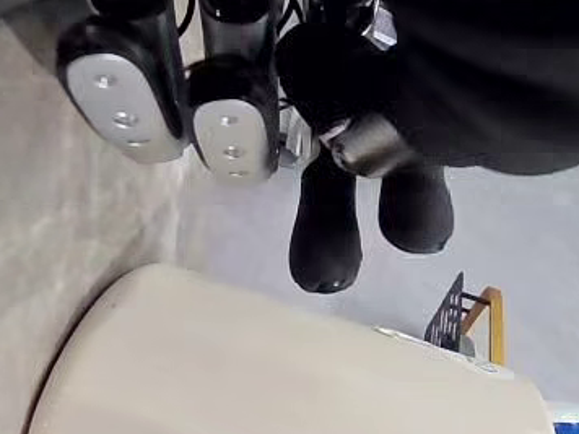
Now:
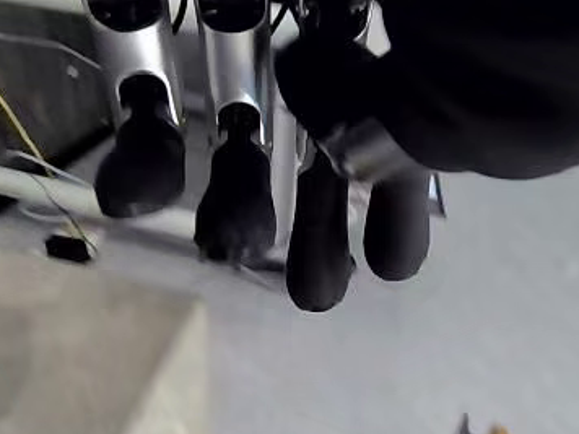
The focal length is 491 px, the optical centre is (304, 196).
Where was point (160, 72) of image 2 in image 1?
moved
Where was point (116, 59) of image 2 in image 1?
moved
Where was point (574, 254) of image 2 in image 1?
out of view
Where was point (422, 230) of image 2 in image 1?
on the gripper
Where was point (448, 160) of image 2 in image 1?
on the gripper
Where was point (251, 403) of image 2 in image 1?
[242, 258]
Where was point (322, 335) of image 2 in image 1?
hidden
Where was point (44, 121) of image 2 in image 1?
out of view
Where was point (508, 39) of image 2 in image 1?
on the gripper
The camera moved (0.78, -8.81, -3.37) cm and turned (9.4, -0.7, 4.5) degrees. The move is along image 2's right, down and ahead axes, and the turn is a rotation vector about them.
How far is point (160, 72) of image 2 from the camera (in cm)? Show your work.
Same point in image 1: it moved, so can't triangulate
Depth by eye ≈ 11.0 cm
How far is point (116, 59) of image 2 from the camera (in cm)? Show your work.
Same point in image 1: it moved, so can't triangulate
Depth by eye ≈ 10.6 cm
